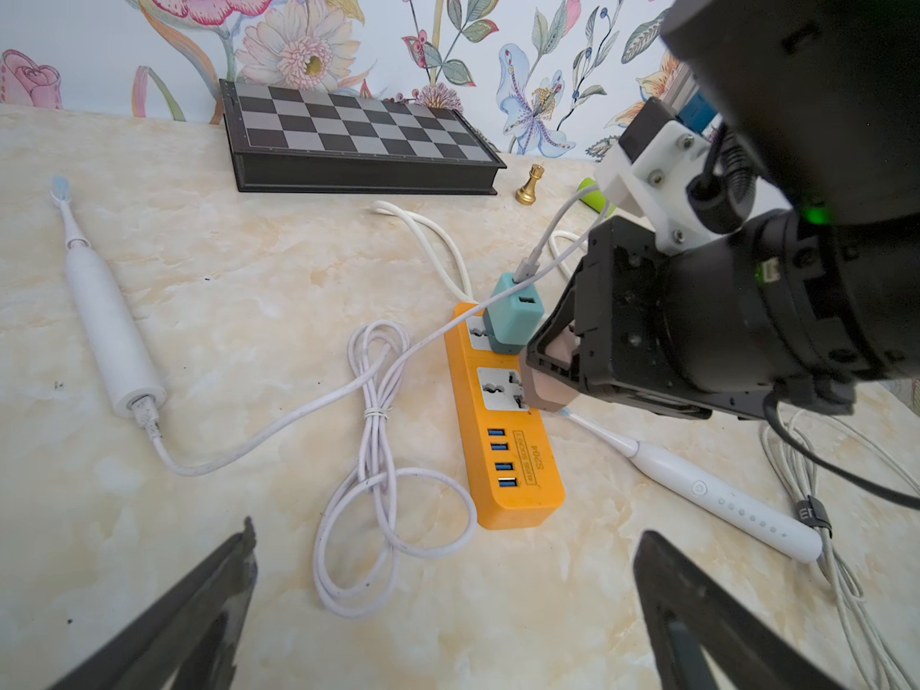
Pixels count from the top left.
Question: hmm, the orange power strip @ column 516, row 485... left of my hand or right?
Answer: Should be right.

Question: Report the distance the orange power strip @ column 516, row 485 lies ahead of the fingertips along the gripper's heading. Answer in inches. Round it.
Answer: Around 4 inches to go.

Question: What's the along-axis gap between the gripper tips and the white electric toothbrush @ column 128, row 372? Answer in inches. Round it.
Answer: That'd be 5 inches.

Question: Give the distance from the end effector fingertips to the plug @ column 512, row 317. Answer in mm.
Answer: 187 millimeters, roughly.

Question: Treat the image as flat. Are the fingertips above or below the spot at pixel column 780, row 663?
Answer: In the image, the fingertips are above the spot at pixel column 780, row 663.

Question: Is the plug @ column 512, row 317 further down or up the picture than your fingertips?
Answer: The plug @ column 512, row 317 is further up in the picture.

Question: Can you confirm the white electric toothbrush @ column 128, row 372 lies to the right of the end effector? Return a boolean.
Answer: false

